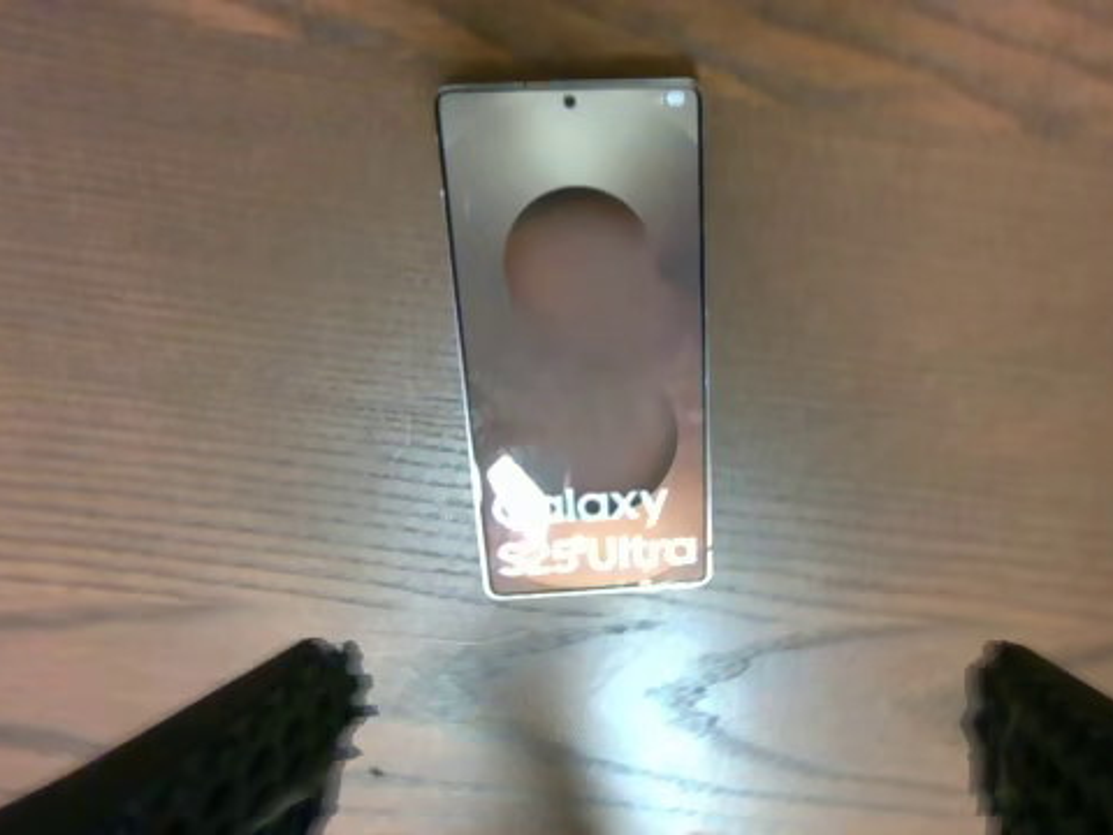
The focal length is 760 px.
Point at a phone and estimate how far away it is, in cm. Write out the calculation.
Position in the image: (571, 154)
Endpoints: (567, 82), (596, 589)
Apparent size = √((596 - 567)² + (589 - 82)²) = 508 px
Physical size ≈ 16.1 cm
Depth = focal length × physical size / apparent size = 760 × 16.1 / 508 = 24.1 cm
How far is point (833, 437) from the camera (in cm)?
26.5
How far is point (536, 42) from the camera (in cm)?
21.7
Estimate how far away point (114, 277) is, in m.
0.221
